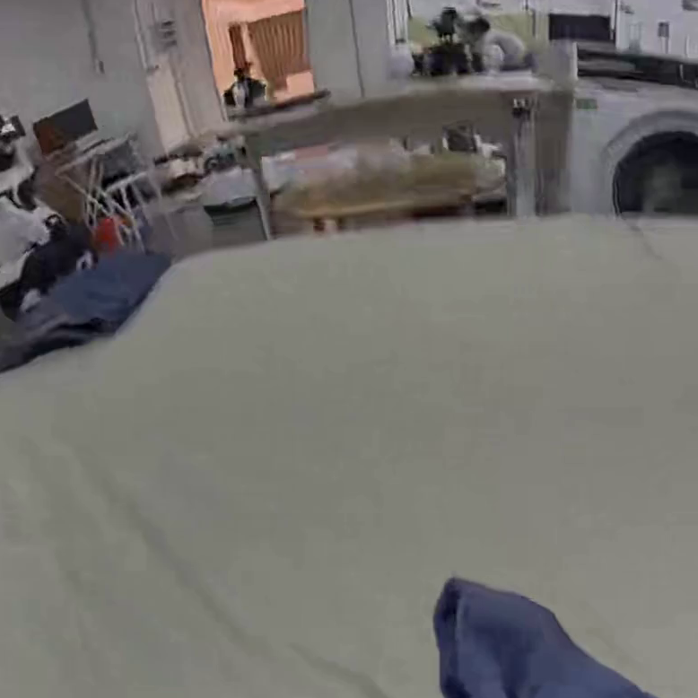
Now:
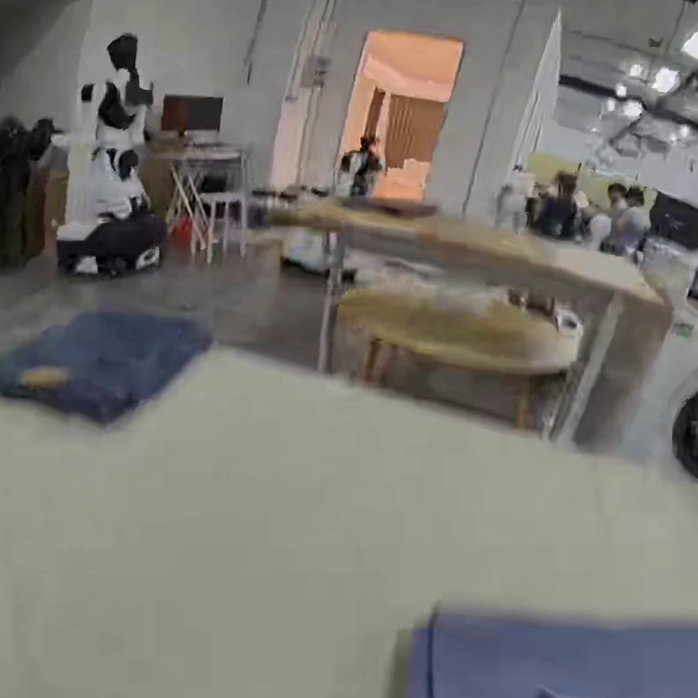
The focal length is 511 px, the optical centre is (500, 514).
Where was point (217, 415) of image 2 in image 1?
[199, 292]
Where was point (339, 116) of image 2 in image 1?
[205, 63]
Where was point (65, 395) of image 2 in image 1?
[70, 331]
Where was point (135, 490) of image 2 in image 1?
[152, 355]
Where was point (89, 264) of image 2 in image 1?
[32, 297]
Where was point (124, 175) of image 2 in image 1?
[29, 206]
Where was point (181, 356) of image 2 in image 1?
[154, 272]
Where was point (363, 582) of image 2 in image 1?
[349, 333]
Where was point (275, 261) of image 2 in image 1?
[201, 213]
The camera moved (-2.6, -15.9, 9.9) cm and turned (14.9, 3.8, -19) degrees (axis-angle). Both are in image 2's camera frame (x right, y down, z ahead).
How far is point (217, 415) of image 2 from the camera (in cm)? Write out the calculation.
Same point in image 1: (199, 292)
Lens distortion: too large to triangulate
Depth by eye: about 54.3 cm
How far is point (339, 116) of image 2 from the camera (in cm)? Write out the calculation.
Same point in image 1: (205, 63)
Lens distortion: too large to triangulate
Depth by eye: about 442.3 cm
